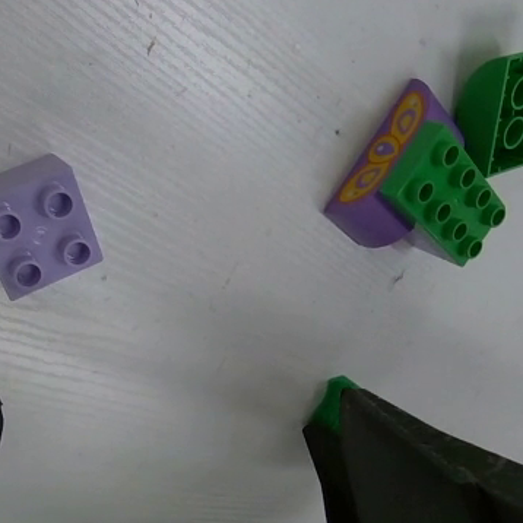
Which way is the lilac brick at (29, 216) from the fingertips, left or right, and how far, in cm? -> left by 3.8 centimeters
In a straight line, how far is the dark green lego at (325, 417) from the fingertips, in cm? -> 16.3 centimeters
How far must I translate sideways so my jaws align with the green brick at (436, 184), in cm? -> right by 10.1 centimeters
Along the gripper's forward direction, how far do the fingertips have left to the green brick at (436, 184), in cm? -> 10.1 centimeters
